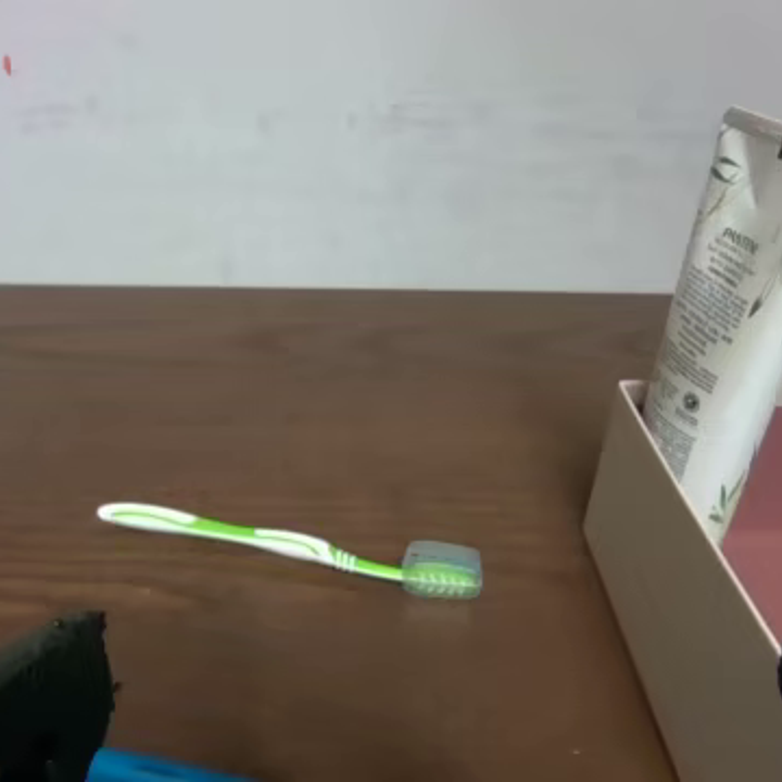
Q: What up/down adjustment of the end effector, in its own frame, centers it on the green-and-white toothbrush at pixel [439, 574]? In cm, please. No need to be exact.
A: down: 14
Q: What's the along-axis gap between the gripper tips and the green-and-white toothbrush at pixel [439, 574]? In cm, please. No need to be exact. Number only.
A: 18
